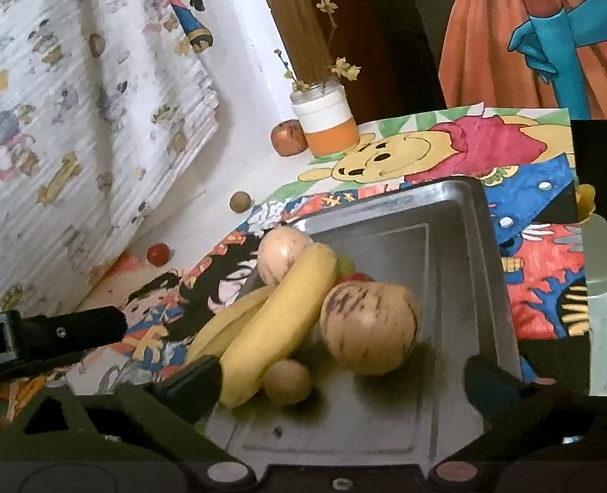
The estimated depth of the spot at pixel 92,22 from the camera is 412 mm.
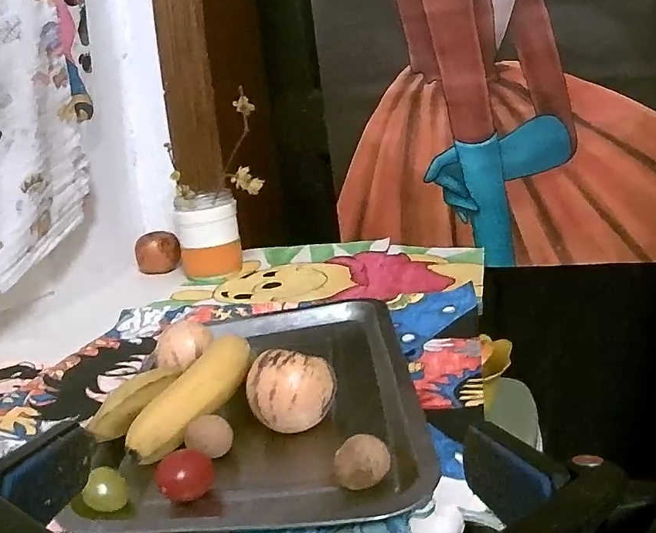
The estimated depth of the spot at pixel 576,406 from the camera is 1003 mm.
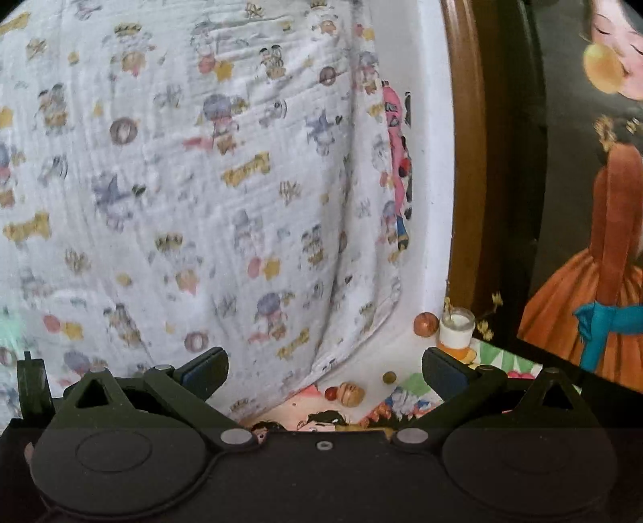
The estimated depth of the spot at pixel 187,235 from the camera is 351 mm.
